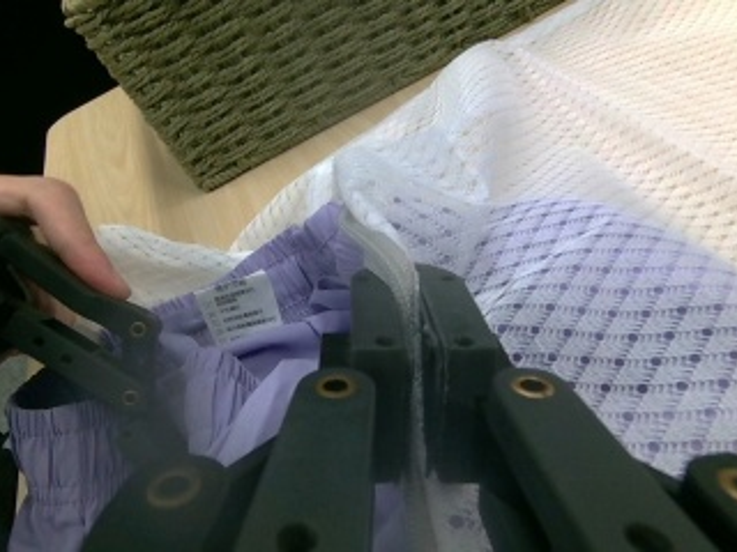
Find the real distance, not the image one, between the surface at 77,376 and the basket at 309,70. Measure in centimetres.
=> About 21.8 centimetres.
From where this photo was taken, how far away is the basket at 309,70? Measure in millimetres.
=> About 298 millimetres.
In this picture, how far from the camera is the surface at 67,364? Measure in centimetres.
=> The camera is 15.6 centimetres from the surface at 67,364.
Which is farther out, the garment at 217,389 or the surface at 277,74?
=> I think the surface at 277,74.
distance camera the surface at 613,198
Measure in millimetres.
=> I'd say 207 millimetres.
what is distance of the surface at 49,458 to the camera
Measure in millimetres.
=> 171 millimetres, roughly.
